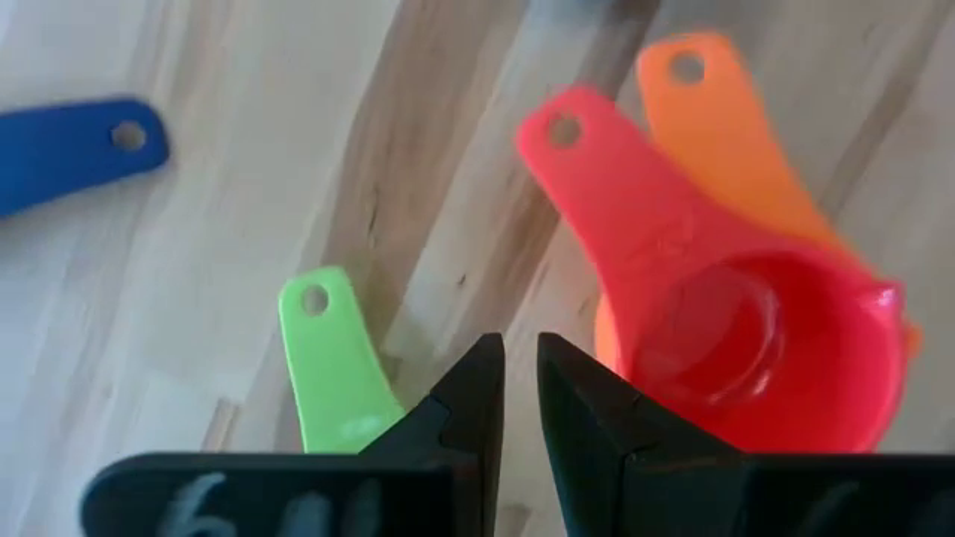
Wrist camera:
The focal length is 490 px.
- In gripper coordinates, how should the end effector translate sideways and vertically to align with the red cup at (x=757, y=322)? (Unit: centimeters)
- right by 9 cm and down by 2 cm
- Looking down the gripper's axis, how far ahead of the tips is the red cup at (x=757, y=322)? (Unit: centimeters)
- 6 cm
